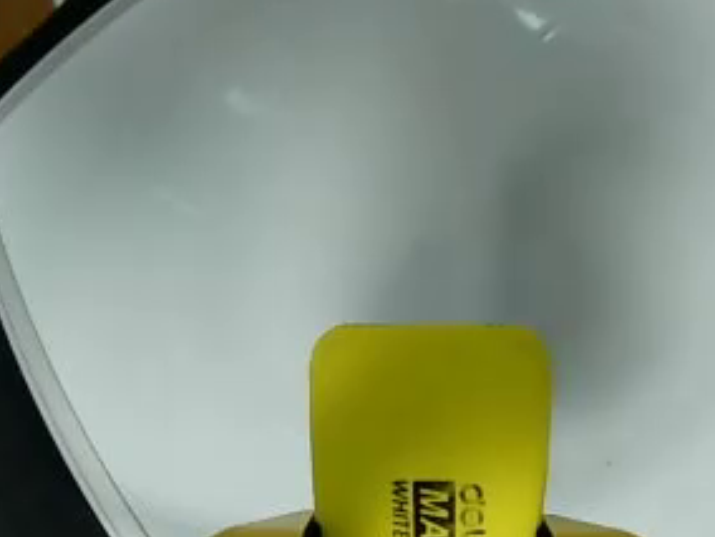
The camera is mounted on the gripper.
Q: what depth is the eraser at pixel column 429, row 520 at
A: 3.6 inches
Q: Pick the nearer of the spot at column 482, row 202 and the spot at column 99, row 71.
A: the spot at column 482, row 202
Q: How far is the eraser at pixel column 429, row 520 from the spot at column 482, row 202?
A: 4.9 inches
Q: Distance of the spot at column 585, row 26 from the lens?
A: 7.7 inches
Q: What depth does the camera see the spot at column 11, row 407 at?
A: 7.9 inches
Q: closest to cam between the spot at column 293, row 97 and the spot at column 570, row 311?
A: the spot at column 570, row 311
